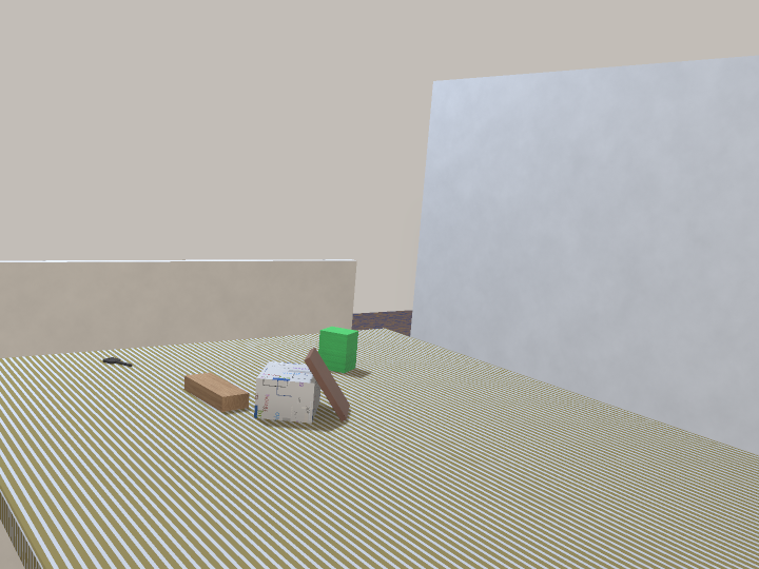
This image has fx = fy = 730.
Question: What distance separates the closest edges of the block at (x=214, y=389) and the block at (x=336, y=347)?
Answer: 20 cm

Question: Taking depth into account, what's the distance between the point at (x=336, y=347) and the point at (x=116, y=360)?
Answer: 33 cm

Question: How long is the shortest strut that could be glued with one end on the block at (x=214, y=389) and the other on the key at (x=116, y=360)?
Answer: 13 cm

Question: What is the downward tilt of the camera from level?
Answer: 8 deg

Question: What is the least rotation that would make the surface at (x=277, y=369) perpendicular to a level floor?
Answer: 90 deg

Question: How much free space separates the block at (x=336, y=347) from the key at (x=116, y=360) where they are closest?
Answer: 28 cm

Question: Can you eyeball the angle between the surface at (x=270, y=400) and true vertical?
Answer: 0 deg

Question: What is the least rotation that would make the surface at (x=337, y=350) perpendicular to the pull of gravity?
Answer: 90 deg

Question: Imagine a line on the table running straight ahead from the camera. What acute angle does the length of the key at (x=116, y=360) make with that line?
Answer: 64 deg

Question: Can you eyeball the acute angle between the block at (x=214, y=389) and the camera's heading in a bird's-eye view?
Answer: 41 deg

